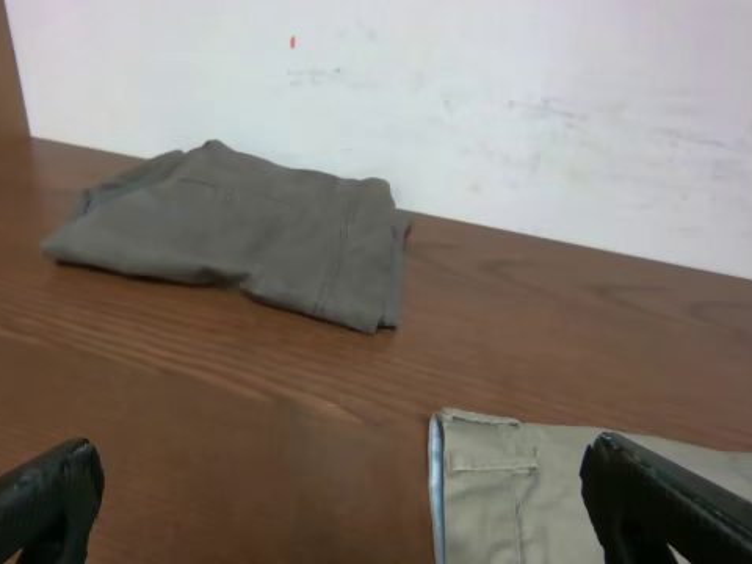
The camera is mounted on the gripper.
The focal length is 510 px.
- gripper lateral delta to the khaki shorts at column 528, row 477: 10.0 cm right.
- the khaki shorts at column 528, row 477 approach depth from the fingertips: 12.7 cm.
